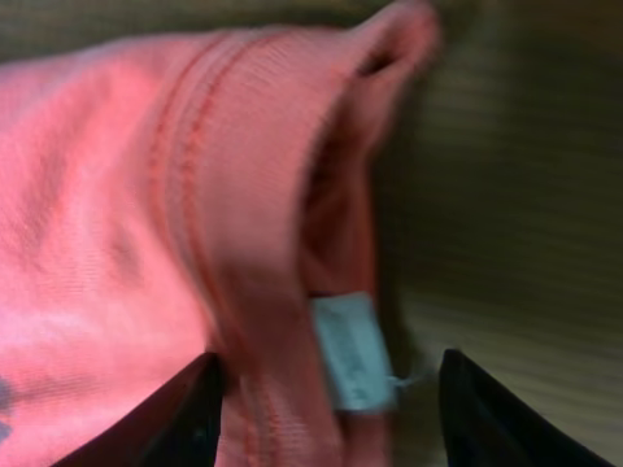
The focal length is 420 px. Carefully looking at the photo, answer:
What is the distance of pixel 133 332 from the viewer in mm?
120

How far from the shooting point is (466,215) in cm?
11.5

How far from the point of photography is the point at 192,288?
11.0cm

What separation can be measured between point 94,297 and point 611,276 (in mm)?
145

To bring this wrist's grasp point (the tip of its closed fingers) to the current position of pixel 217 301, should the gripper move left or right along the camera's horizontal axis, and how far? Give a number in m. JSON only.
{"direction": "left", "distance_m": 0.027}

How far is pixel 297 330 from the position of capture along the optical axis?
0.108 metres

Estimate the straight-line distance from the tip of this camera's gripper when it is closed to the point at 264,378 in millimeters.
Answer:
20

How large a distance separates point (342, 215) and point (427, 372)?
0.176 feet

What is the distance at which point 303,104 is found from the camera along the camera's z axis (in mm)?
97

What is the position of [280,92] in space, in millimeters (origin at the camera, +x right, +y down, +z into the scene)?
(-7, -33, 97)

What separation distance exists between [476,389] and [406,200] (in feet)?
0.186

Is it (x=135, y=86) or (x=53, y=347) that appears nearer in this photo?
(x=135, y=86)

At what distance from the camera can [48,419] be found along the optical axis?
13.1 cm

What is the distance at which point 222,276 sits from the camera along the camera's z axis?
0.351 ft

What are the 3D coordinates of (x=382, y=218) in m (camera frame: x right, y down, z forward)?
(0.020, -0.004, 0.117)

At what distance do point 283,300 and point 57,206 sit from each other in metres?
0.067

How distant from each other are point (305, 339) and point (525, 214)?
6.9cm

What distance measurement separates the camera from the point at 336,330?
110mm

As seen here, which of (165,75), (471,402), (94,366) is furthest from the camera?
(94,366)

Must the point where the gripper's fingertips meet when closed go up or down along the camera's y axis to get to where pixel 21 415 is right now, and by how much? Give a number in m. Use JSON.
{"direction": "down", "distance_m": 0.022}

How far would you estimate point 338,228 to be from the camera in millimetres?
111

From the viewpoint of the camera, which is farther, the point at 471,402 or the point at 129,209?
the point at 129,209

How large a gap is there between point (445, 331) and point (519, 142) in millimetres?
56

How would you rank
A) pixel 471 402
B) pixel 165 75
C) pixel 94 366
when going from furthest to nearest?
pixel 94 366
pixel 165 75
pixel 471 402

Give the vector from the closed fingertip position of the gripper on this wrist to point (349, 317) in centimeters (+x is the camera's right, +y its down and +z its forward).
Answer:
(0.7, -1.3, 1.5)

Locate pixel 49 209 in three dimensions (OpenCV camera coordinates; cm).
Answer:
(-7.1, -0.7, 11.7)
